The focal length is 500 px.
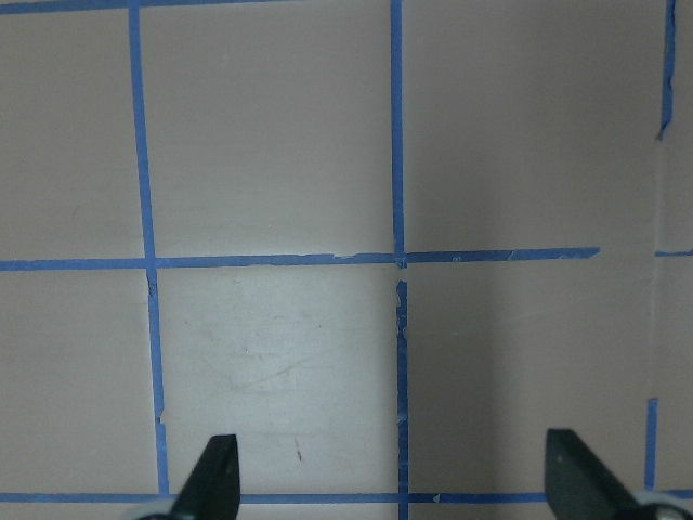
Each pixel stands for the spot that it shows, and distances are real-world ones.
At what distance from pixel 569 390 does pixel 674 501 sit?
0.156 m

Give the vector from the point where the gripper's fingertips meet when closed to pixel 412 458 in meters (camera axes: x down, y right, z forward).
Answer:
(0.137, 0.049, 0.337)

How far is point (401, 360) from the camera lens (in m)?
0.487

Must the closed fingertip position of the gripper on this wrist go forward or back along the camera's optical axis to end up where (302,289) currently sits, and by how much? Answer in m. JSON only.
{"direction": "forward", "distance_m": 0.323}

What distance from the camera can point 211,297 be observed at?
1.595 ft

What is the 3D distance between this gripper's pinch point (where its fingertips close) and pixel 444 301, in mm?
330

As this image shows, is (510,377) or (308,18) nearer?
(308,18)

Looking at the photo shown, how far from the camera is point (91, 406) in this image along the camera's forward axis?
0.501m

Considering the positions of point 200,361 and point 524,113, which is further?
point 200,361

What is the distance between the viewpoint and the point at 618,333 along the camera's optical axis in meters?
0.478

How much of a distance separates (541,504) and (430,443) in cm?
12.8

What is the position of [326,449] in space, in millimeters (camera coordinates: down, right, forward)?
(186, -23, 499)

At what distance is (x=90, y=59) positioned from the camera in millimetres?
465

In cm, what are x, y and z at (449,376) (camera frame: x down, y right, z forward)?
(11.1, 9.7, 48.7)

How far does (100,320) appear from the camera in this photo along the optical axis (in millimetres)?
491

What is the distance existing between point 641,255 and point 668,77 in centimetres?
16.2

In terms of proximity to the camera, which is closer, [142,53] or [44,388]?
[142,53]

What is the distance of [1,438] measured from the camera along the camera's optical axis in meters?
0.507

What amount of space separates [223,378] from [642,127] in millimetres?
460

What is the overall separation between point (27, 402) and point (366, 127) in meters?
0.432

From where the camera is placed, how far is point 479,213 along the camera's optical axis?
47.0 centimetres

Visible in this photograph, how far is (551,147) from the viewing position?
46.2 cm

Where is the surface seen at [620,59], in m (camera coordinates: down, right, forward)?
(-0.183, 0.245, 0.452)

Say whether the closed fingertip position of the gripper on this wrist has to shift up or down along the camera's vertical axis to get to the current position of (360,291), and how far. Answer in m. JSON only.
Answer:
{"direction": "up", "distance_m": 0.029}

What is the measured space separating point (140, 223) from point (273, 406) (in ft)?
0.720
